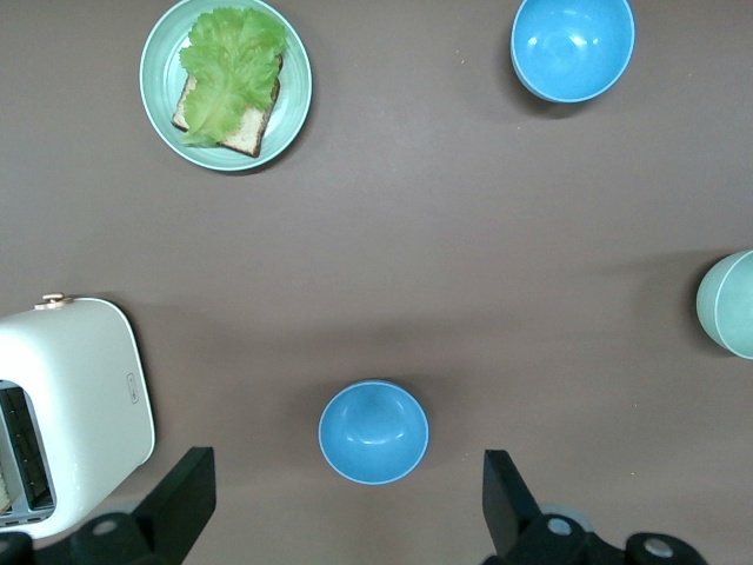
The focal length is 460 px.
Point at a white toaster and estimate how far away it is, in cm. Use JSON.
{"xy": [71, 412], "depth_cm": 44.8}
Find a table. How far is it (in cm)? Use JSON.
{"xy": [470, 258], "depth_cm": 57.8}
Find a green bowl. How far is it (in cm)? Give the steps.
Pixel: (730, 304)
Edges: (724, 258), (724, 347)
Size in pixels = 347 - 258 = 89 px
Actual size ≈ 10.7 cm
Depth = focal length × actual size / size in pixels = 460 × 10.7 / 89 = 55.3 cm
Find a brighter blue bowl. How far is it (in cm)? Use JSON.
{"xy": [571, 44], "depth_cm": 53.4}
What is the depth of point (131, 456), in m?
0.549
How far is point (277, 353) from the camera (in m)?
0.596
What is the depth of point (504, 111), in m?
0.552
